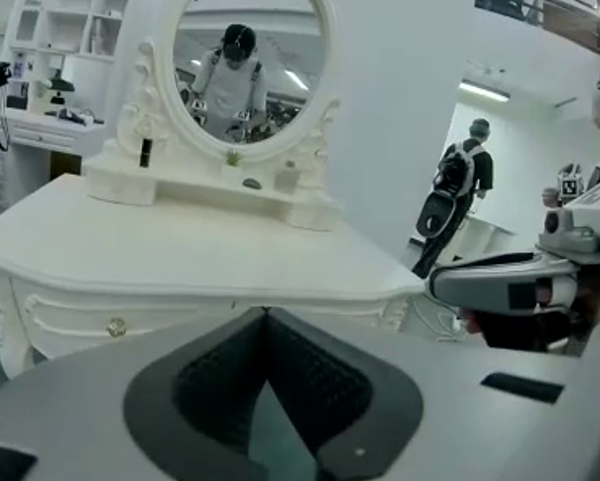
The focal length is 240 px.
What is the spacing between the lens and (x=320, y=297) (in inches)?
19.12

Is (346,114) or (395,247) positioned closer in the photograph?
(346,114)

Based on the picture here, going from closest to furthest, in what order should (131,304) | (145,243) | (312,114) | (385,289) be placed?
(131,304) → (145,243) → (385,289) → (312,114)

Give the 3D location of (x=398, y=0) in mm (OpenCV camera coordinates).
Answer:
(466, -993, 712)

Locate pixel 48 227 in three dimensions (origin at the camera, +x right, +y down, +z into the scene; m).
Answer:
(-0.468, 0.003, 0.330)

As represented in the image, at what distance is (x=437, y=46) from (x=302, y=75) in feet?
2.14

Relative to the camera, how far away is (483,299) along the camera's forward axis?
15.9 centimetres

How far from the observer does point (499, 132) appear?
8.863ft

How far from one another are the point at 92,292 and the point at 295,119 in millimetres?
685

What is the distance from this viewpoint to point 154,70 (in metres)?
0.46

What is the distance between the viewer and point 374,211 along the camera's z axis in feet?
3.28

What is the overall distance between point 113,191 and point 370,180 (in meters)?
0.89

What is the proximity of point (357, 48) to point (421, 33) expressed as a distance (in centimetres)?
29.0

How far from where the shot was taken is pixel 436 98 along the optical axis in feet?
2.74

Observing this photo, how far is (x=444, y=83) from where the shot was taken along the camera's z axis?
811mm

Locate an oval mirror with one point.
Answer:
(251, 69)

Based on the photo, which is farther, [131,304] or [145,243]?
[145,243]

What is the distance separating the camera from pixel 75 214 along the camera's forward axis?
39.9 centimetres
